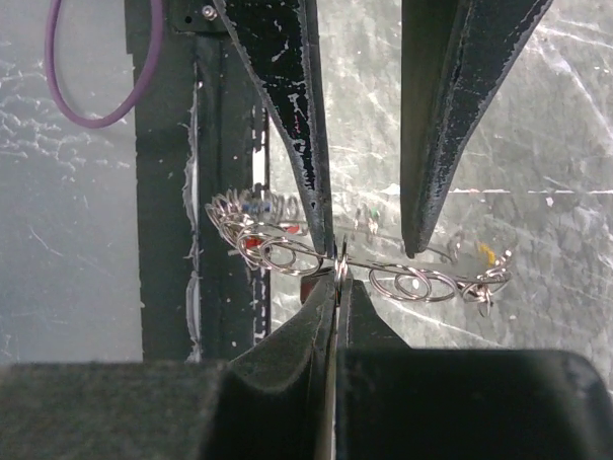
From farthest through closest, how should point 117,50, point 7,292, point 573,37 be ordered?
point 7,292, point 117,50, point 573,37

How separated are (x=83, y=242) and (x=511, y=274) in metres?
0.395

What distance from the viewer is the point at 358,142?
395mm

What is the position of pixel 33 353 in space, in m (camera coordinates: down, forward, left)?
(0.116, 0.446, 0.255)

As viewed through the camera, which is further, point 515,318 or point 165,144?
point 165,144

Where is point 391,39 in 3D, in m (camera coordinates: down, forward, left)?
(-0.171, 0.386, -0.076)

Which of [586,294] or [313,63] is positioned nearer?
[313,63]

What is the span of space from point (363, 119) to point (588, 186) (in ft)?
0.698

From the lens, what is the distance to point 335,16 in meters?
0.392

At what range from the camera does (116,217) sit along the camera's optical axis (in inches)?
16.80

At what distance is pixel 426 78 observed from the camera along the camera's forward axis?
9.9 centimetres

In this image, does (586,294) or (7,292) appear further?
(7,292)

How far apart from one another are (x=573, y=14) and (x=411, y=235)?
1.217ft

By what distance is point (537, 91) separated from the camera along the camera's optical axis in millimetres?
370

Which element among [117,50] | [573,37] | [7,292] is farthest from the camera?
[7,292]

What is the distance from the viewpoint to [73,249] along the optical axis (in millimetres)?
435

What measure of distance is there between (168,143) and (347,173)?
16.3 centimetres

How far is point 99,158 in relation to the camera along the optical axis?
0.426 metres

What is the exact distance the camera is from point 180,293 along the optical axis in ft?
1.381

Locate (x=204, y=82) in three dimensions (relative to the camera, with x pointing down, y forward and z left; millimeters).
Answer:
(-132, 409, 90)

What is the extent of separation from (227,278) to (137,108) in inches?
6.82

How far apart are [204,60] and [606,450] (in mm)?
430

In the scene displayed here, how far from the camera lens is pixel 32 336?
44.5cm
